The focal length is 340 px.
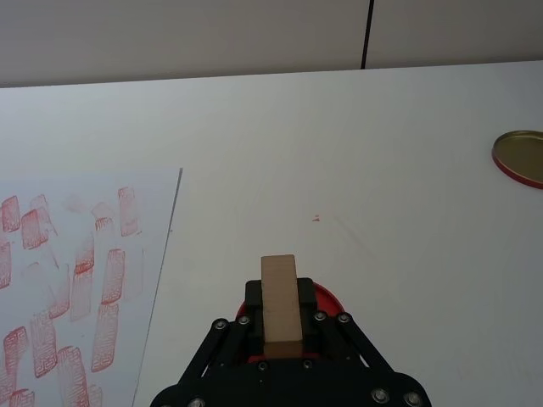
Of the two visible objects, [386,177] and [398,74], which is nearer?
[386,177]

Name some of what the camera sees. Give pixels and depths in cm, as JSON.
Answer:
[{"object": "stamp", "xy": [280, 293], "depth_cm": 16.1}]

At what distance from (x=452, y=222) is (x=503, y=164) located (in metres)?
0.07

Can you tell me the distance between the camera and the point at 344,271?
217 mm

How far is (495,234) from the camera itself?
22.7cm

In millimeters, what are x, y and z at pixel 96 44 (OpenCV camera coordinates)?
(-183, -167, 347)

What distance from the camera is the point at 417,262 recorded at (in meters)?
0.22

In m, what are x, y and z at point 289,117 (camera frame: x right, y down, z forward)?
(0.017, -0.080, 0.311)

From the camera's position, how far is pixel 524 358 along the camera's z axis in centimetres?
17.9

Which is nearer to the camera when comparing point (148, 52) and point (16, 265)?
point (16, 265)

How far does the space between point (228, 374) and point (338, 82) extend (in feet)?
0.99

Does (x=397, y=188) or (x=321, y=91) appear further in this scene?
(x=321, y=91)

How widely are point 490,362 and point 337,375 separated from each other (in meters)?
0.12

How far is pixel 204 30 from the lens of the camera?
33.3cm

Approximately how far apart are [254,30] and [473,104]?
22.1 centimetres

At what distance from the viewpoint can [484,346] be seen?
7.23 inches

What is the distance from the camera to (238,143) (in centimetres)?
29.5

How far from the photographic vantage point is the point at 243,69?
0.36 meters
